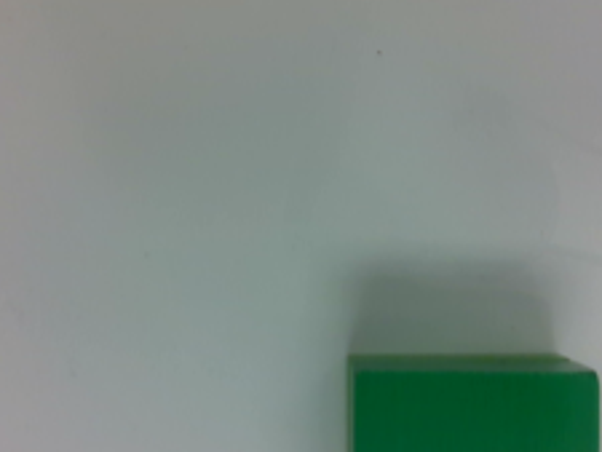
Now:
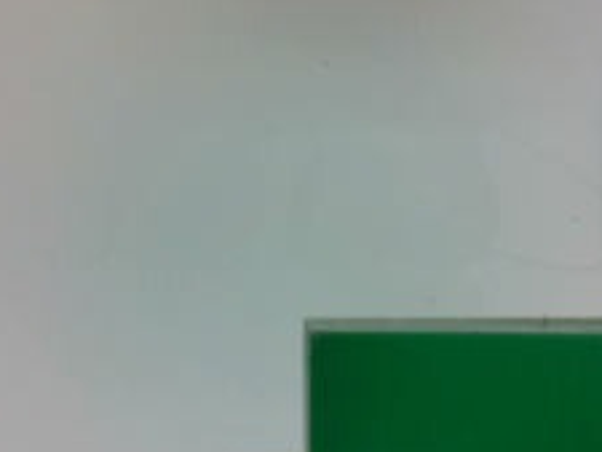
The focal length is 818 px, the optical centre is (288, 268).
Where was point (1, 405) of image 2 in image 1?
out of view
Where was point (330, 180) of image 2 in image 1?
[386, 208]
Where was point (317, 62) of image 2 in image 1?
[365, 54]
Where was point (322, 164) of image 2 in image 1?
[375, 188]
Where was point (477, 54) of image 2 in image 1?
[579, 37]
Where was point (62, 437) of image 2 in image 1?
out of view
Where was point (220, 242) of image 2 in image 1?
[244, 293]
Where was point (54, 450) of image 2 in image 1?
out of view
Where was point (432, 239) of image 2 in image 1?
[523, 283]
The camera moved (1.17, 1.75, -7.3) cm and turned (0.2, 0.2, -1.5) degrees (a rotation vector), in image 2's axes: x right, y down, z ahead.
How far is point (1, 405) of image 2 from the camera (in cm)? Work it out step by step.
Match in image 1: out of view, so can't triangulate
Estimated depth: about 30.7 cm
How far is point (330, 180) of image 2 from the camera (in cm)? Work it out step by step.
Match in image 1: (386, 208)
Lens distortion: small
Without the rotation = (386, 208) rotated by (-0.2, -0.2, 1.5) degrees = (385, 213)
Disparity in x = 385 - 330 = 55 px
Pixels from centre = 385 - 288 = 97 px
Depth = (focal length * move right - pixels from centre * move ahead) / disparity = (818 * 1.17 - 97 * (-7.3)) / 55 = (957.06 - (-708.1)) / 55 = 1665.16 / 55 = 30.3 cm
